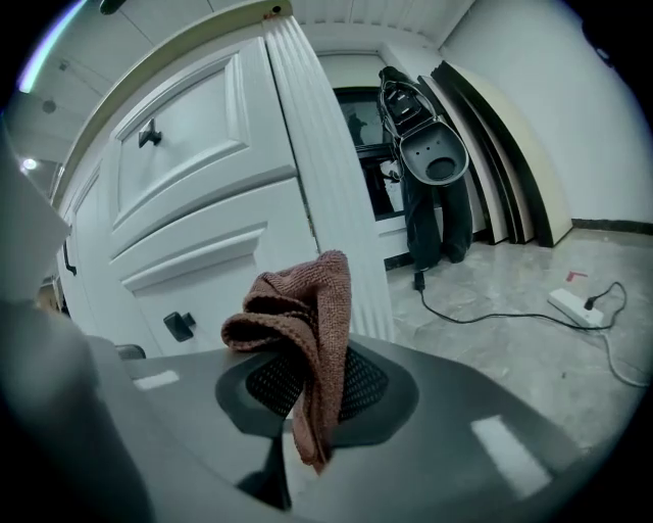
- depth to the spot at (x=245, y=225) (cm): 11
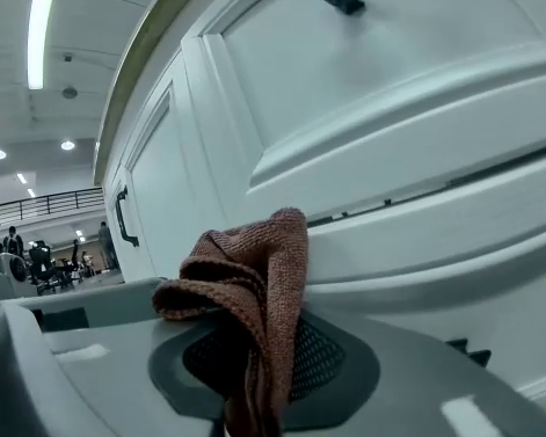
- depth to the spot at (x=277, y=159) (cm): 10
